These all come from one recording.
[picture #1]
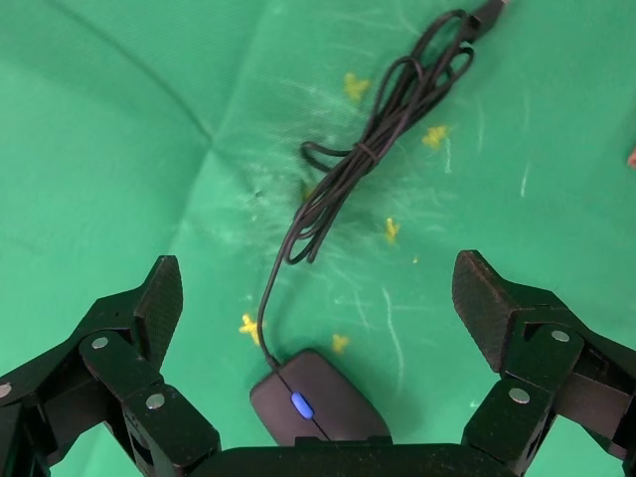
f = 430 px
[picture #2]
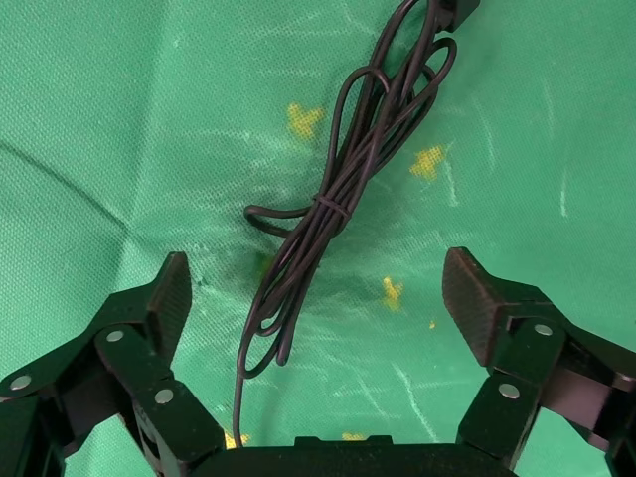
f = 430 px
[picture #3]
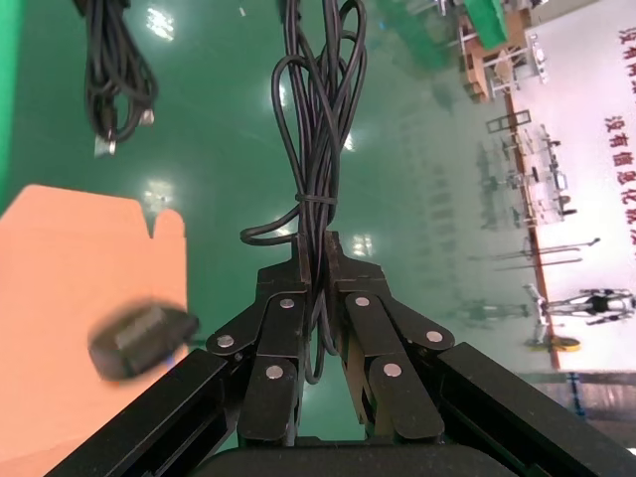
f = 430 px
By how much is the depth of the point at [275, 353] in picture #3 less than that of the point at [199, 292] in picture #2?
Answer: 80mm
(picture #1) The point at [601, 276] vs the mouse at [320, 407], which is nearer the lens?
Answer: The mouse at [320, 407]
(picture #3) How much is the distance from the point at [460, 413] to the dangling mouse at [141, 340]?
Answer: 524mm
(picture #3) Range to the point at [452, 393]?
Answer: 94mm
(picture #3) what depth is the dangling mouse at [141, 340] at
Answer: 540mm
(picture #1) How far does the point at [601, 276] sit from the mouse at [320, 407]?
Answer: 222mm
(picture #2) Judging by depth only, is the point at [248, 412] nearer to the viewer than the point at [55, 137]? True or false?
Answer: False
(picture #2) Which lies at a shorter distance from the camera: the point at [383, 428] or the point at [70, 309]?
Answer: The point at [70, 309]
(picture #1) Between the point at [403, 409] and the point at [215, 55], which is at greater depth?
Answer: The point at [403, 409]
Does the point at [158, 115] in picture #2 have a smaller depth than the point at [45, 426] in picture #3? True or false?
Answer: True
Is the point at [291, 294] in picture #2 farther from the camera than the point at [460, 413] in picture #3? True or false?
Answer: True
